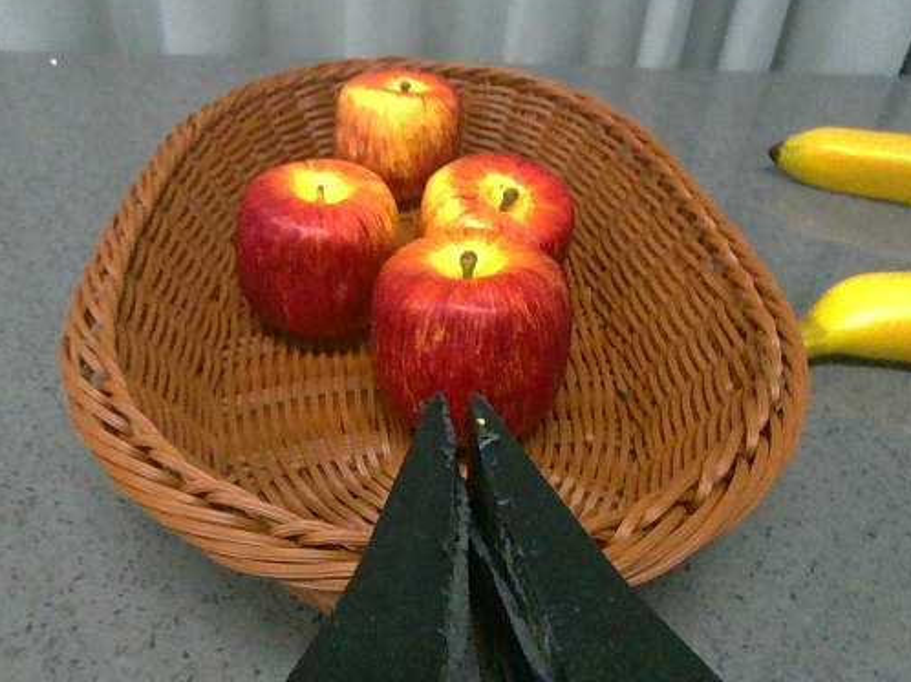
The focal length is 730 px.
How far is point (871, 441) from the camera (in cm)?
28.1
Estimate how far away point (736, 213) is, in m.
0.431
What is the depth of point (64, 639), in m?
0.209
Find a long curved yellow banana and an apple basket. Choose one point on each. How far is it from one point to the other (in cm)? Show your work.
Long curved yellow banana: at (908, 169), depth ≈ 42.9 cm
Apple basket: at (253, 436), depth ≈ 26.2 cm
Offset in the image plane ≈ 37.8 cm
Depth offset = 42.9 − 26.2 = 16.7 cm
Distance = √(offset in the image plane² + depth offset²) = √(37.8² + 16.7²) = 41.3 cm
